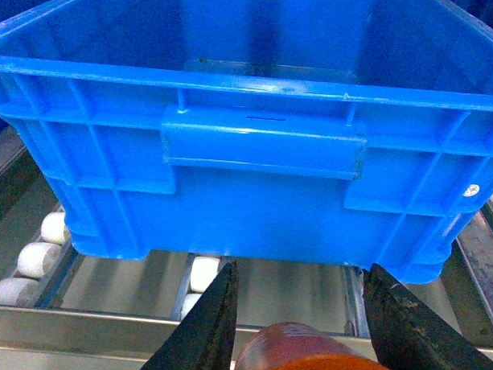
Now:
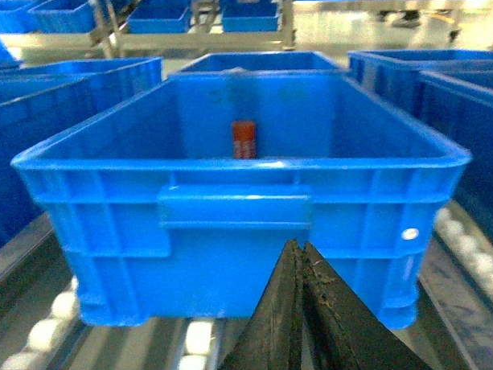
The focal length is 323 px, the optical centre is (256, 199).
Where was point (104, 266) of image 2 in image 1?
[94, 198]
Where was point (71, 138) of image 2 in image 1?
[39, 23]
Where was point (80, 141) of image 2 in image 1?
[53, 29]
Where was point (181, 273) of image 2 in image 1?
[187, 213]
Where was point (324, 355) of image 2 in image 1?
on the gripper
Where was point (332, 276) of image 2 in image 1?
on the gripper
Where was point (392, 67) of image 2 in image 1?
out of view
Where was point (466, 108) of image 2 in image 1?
out of view
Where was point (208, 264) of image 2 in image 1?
[221, 206]
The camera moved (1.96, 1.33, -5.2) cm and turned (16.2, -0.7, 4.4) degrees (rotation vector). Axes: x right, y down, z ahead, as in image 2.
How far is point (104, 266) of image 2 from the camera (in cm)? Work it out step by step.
Same point in image 1: (94, 198)
Lens distortion: small
Corrected for the turn = (94, 198) rotated by (-16.2, 0.7, -4.4) degrees = (96, 304)
Parallax in y = 304 - 266 = 38 px
Pixels from centre = 304 - 199 = 105 px
Depth = (focal length * move down - pixels from centre * move ahead) / parallax = (323 * 1.33 - 105 * (-5.2)) / 38 = (429.59 - (-546)) / 38 = 975.59 / 38 = 25.7 cm
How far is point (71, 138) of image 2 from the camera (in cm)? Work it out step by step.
Same point in image 1: (39, 23)
Lens distortion: small
Corrected for the turn = (39, 23) rotated by (-16.2, 0.7, -4.4) degrees = (57, 143)
Parallax in x = 57 - 71 = -14 px
Pixels from centre = 57 - 256 = -199 px
Depth = (focal length * move right - pixels from centre * move ahead) / parallax = (323 * 1.96 - (-199) * (-5.2)) / (-14) = (633.08 - 1034.8) / (-14) = -401.72 / (-14) = 28.7 cm
